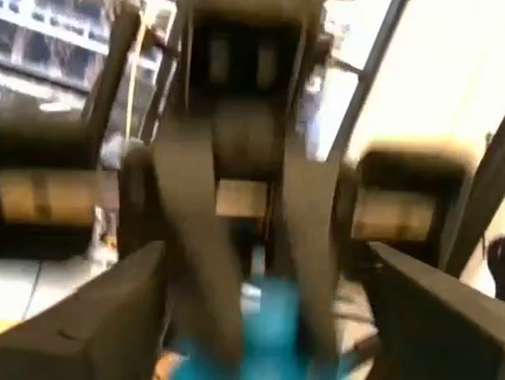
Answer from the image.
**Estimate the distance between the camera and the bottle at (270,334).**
0.103m

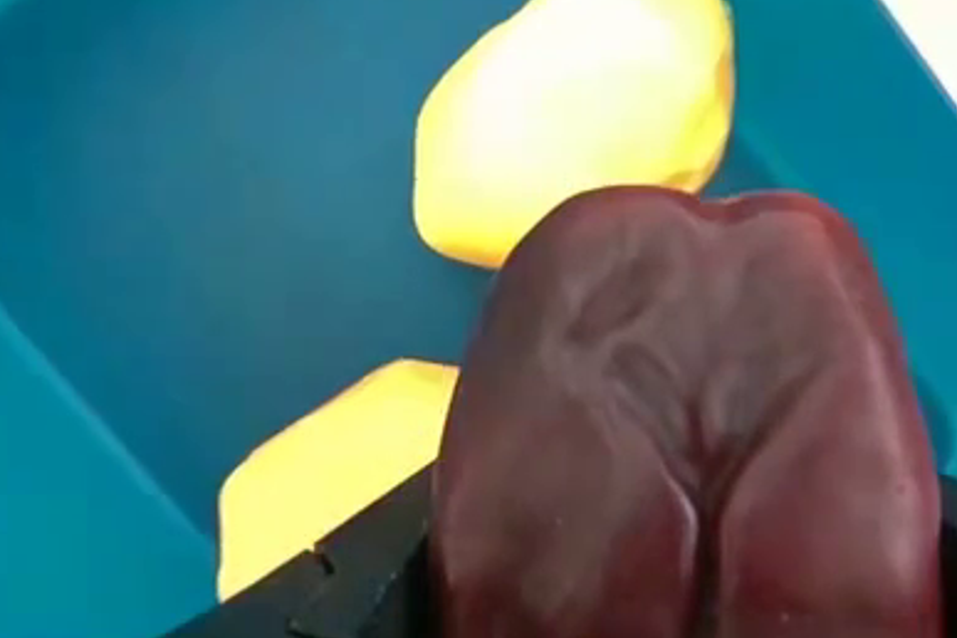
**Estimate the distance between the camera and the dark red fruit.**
0.072m

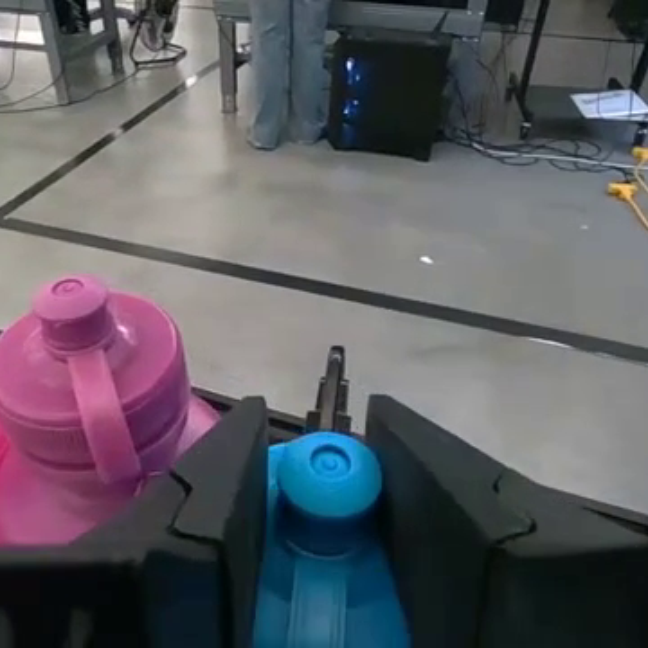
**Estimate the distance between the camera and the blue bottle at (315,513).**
0.085m

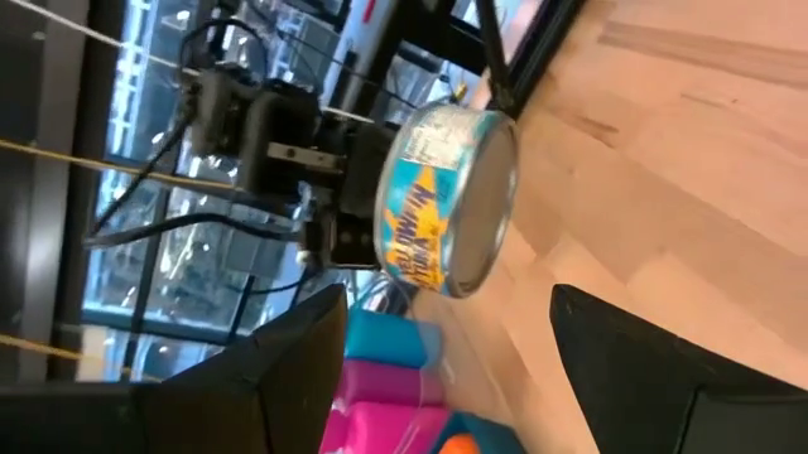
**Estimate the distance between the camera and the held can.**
0.145m

